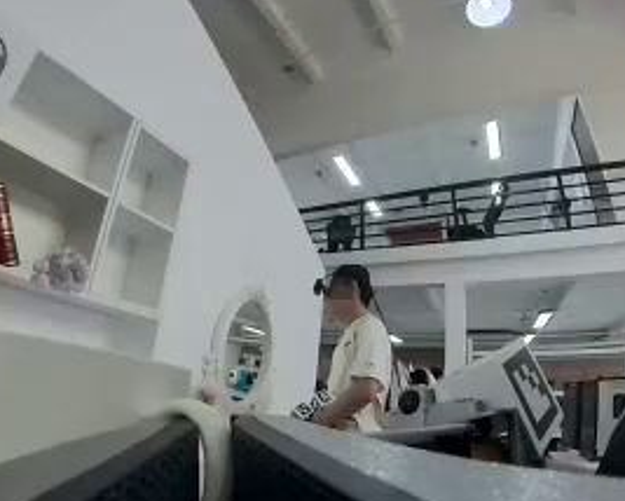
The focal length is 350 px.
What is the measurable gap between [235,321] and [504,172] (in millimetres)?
4230

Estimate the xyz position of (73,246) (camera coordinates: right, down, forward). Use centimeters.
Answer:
(-72.3, -1.1, 91.4)

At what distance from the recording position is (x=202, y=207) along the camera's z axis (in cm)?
163.8

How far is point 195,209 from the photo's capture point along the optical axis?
158.2 cm

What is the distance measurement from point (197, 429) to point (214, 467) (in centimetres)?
1.3

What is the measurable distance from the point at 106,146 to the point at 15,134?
313 mm

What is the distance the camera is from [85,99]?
90.2 centimetres

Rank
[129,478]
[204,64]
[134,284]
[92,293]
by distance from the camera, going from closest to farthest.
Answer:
1. [129,478]
2. [92,293]
3. [134,284]
4. [204,64]

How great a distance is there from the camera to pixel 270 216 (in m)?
2.291

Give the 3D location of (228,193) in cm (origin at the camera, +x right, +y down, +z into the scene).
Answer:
(-44.5, -31.4, 186.0)

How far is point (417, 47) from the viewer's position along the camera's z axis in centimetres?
370.0

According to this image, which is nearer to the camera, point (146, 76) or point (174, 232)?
point (174, 232)

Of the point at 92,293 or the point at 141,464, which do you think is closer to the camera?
the point at 141,464

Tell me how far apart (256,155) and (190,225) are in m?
0.849

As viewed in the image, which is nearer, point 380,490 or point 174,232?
point 380,490

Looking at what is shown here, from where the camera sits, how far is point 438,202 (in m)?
4.811

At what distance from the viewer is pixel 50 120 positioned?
2.939ft

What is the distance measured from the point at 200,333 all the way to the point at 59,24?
142.6 cm

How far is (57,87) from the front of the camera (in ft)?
2.707

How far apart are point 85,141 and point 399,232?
4443 mm

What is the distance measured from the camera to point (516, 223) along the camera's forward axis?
462.3 centimetres

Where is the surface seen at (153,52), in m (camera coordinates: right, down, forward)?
(-0.683, -0.930, 1.380)

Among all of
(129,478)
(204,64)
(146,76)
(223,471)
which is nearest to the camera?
(129,478)
